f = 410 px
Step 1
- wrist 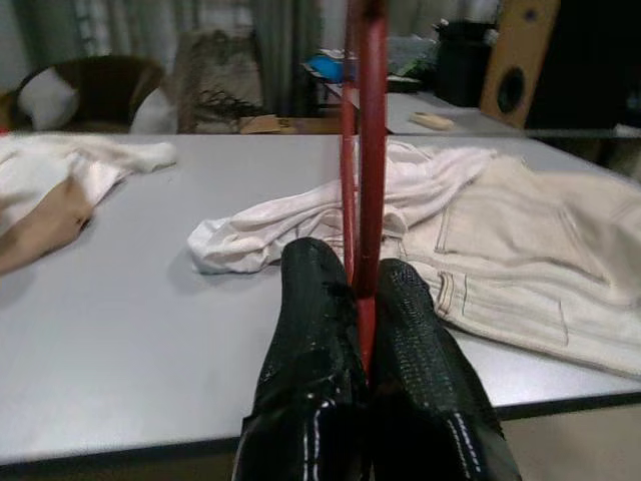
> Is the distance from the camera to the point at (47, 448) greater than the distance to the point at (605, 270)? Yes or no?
No
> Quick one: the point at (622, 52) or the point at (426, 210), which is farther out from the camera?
The point at (622, 52)
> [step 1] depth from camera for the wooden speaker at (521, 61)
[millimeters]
~956 mm
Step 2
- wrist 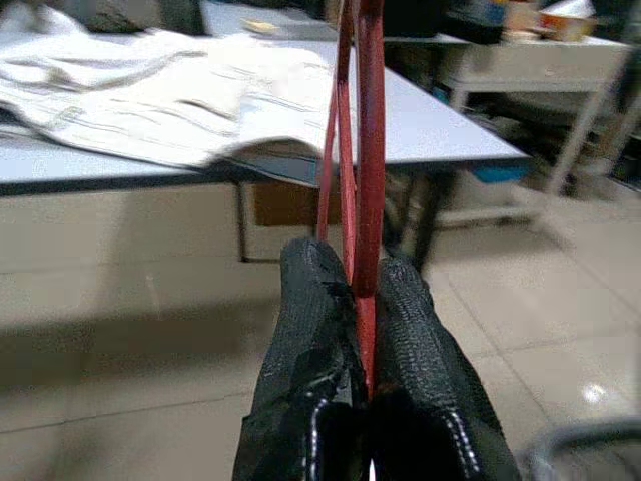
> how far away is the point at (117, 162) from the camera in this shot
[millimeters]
~359 mm
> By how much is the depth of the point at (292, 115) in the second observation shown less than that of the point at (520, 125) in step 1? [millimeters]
629 mm
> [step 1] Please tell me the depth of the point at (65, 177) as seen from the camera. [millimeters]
~461 mm
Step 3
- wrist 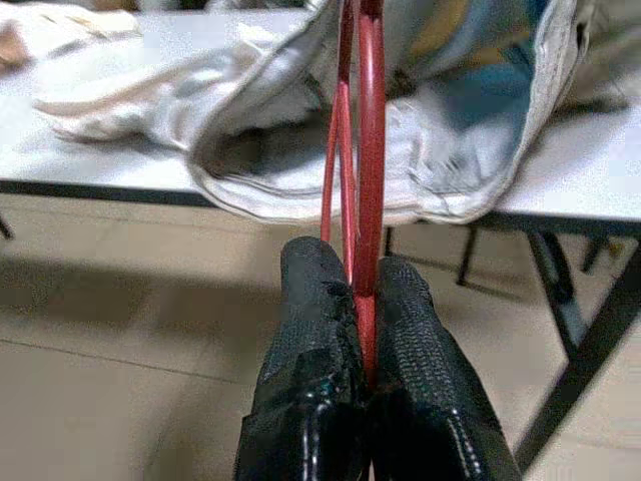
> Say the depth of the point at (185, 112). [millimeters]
~358 mm
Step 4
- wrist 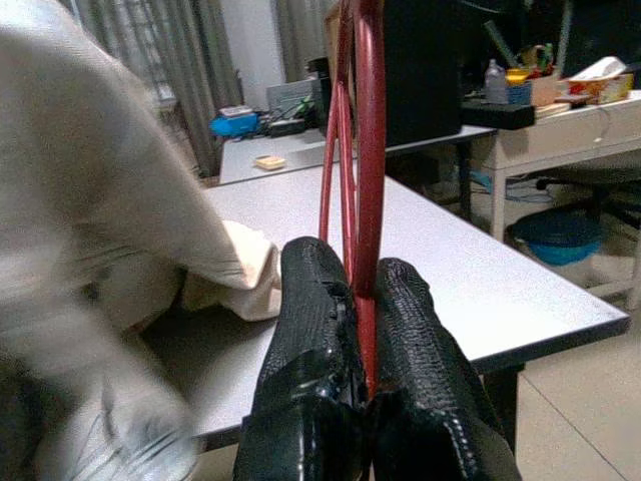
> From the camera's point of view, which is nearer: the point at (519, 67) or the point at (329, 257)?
The point at (329, 257)
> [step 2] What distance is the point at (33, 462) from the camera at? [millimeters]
~828 mm
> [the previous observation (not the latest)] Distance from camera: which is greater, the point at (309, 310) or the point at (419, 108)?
The point at (419, 108)
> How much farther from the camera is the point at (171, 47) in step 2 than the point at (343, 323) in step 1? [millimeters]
492 mm
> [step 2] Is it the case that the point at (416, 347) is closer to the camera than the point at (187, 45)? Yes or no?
Yes
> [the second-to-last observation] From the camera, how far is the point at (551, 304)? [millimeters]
~483 mm
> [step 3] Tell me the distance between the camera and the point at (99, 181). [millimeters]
~334 mm
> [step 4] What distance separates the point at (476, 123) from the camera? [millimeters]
~1005 mm
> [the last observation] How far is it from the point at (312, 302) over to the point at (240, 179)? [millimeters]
~882 mm
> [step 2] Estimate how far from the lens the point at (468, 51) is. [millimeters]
~1062 mm
